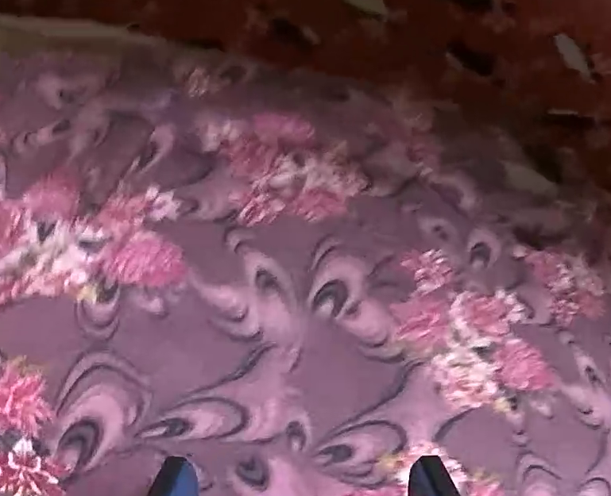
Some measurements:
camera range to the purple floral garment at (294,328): 6.3 in
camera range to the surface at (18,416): 4.5 in
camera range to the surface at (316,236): 7.4 in
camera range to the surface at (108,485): 4.4 in
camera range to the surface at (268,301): 6.5 in
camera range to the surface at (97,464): 4.5 in
